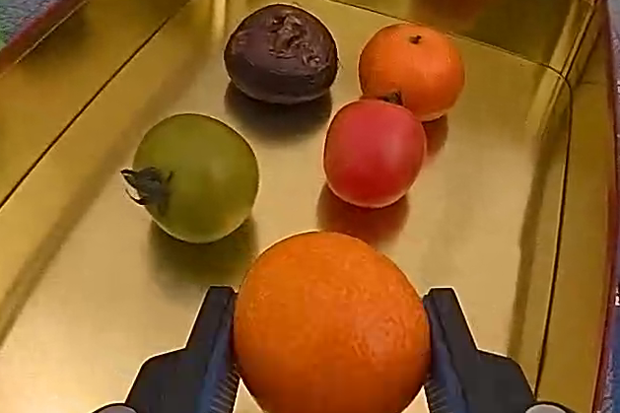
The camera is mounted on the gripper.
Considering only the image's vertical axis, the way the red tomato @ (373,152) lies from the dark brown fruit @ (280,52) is down.
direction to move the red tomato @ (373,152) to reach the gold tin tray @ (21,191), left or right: left
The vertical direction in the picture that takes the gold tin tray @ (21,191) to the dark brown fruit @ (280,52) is up.
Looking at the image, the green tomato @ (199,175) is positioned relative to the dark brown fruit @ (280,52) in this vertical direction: down.
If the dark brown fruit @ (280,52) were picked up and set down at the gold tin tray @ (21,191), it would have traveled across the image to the left.
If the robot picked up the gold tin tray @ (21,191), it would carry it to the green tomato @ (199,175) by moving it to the right in the frame.
